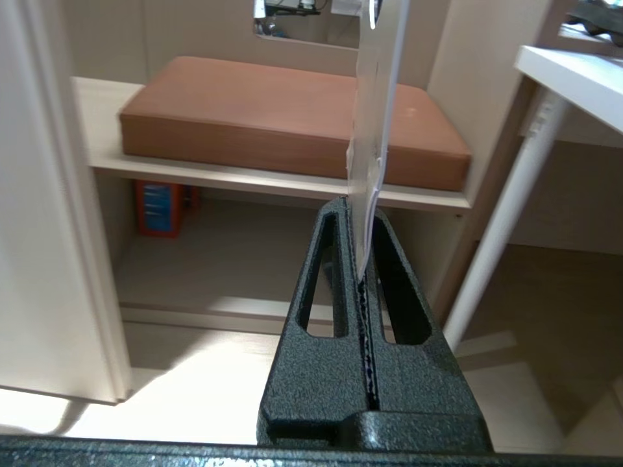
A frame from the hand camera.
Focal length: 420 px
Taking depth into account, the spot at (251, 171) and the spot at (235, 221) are 0.455 meters apart.
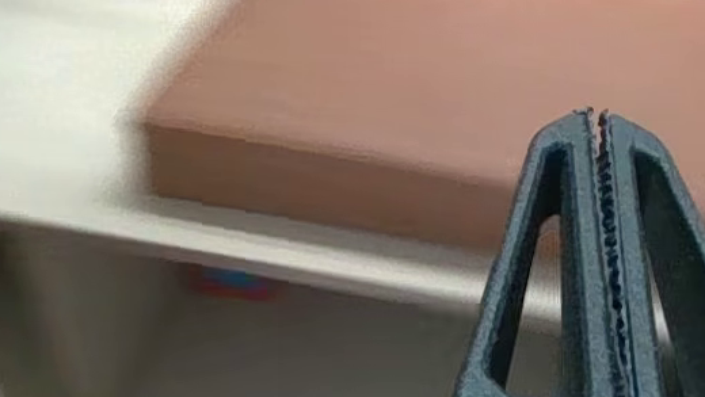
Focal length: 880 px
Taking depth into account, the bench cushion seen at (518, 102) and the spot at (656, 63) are 0.181 meters apart.
